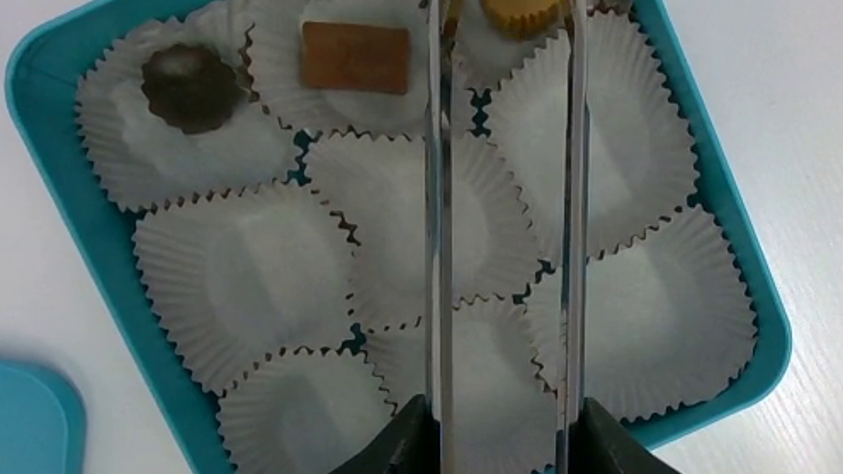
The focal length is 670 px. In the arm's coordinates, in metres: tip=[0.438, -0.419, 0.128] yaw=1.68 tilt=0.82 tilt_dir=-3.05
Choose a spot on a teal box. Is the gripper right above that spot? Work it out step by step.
Teal box: at (50, 60)
Spot straight below the gripper: (498, 371)
Error right in the picture ≈ -0.131 m
Error up in the picture ≈ 0.096 m
Picture right, in the arm's axes = (cos(yaw), sin(yaw)) = (cos(1.68), sin(1.68)) = (-0.109, 0.994)
Picture up, in the arm's axes = (-sin(yaw), cos(yaw)) = (-0.994, -0.109)
Move = error right × picture right + error up × picture up = -0.131 × (-0.109, 0.994) + 0.096 × (-0.994, -0.109) = (-0.081, -0.141) m
Target = tip + move = (0.438, -0.419) + (-0.081, -0.141) = (0.357, -0.560) m
Distance to move = √((-0.081)² + (-0.141)²) = 0.163 m
Lined up (within 0.02 m)? 0.163 ≥ 0.02, so no
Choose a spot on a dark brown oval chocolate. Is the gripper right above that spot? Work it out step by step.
Dark brown oval chocolate: at (194, 90)
Spot straight below the gripper: (498, 371)
Error right in the picture ≈ -0.100 m
Error up in the picture ≈ 0.095 m
Picture right, in the arm's axes = (cos(yaw), sin(yaw)) = (cos(1.68), sin(1.68)) = (-0.109, 0.994)
Picture up, in the arm's axes = (-sin(yaw), cos(yaw)) = (-0.994, -0.109)
Move = error right × picture right + error up × picture up = -0.100 × (-0.109, 0.994) + 0.095 × (-0.994, -0.109) = (-0.084, -0.110) m
Target = tip + move = (0.438, -0.419) + (-0.084, -0.110) = (0.354, -0.529) m
Distance to move = √((-0.084)² + (-0.110)²) = 0.138 m
Lined up (within 0.02 m)? 0.138 ≥ 0.02, so no
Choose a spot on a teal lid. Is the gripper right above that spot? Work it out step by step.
Teal lid: at (28, 410)
Spot straight below the gripper: (498, 371)
Error right in the picture ≈ -0.178 m
Error up in the picture ≈ -0.016 m
Picture right, in the arm's axes = (cos(yaw), sin(yaw)) = (cos(1.68), sin(1.68)) = (-0.109, 0.994)
Picture up, in the arm's axes = (-sin(yaw), cos(yaw)) = (-0.994, -0.109)
Move = error right × picture right + error up × picture up = -0.178 × (-0.109, 0.994) + (-0.016) × (-0.994, -0.109) = (0.035, -0.175) m
Target = tip + move = (0.438, -0.419) + (0.035, -0.175) = (0.473, -0.594) m
Distance to move = √(0.035² + (-0.175)²) = 0.178 m
Lined up (within 0.02 m)? 0.178 ≥ 0.02, so no
